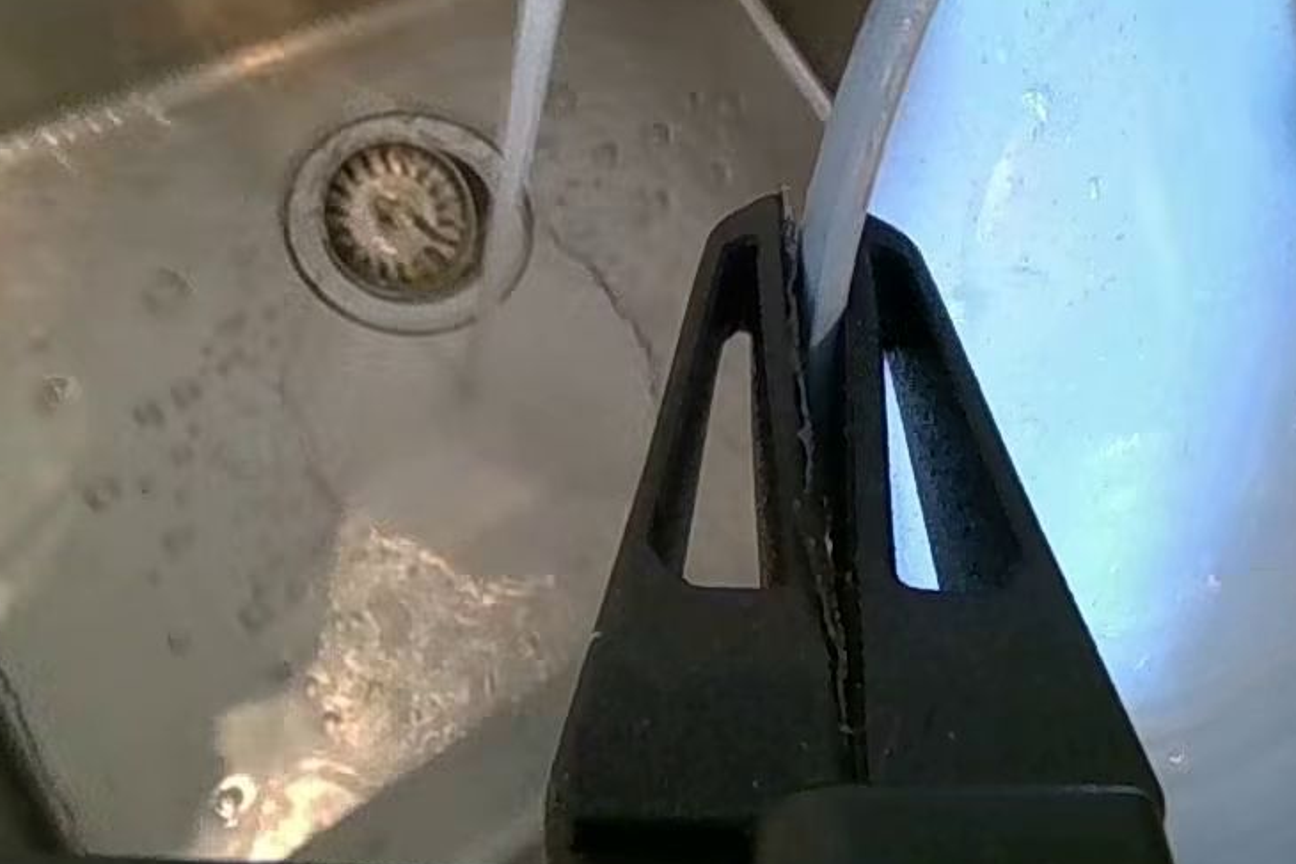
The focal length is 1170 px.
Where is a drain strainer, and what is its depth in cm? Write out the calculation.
Position in the image: (386, 199)
Opposite edges: (289, 207), (486, 233)
Span in pixels = √((486 − 289)² + (233 − 207)²) = 199 px
True span ≈ 9.6 cm
Depth = focal length × true span / span in pixels = 1170 × 9.6 / 199 = 56.4 cm
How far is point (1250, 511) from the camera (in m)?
0.199
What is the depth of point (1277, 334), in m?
0.190
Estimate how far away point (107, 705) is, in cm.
46.8
